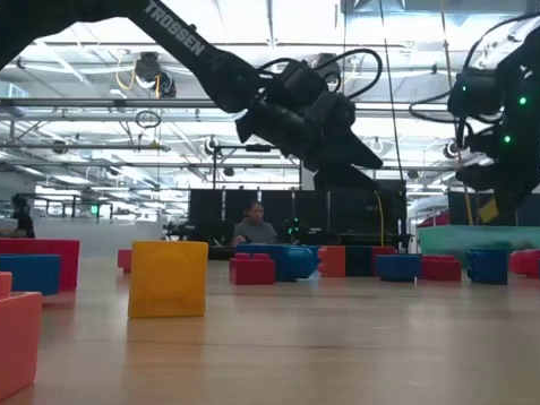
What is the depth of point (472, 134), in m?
0.581
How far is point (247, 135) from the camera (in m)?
0.552
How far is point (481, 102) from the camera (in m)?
0.532
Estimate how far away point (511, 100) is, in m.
0.505
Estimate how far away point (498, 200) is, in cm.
59.7
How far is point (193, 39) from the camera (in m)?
0.500
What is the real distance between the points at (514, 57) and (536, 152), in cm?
13.6
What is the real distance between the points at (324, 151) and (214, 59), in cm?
20.0
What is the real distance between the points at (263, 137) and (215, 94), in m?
0.091
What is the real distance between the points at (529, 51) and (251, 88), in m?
0.365
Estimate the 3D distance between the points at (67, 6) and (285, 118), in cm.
30.7
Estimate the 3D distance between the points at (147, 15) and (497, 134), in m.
0.519
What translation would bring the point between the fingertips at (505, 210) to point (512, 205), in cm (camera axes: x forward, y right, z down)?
-1.1, 0.4, -0.9
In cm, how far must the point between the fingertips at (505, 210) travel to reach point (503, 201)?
3.0
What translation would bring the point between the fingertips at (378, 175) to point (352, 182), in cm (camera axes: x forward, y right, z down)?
3.8, -2.6, 0.7
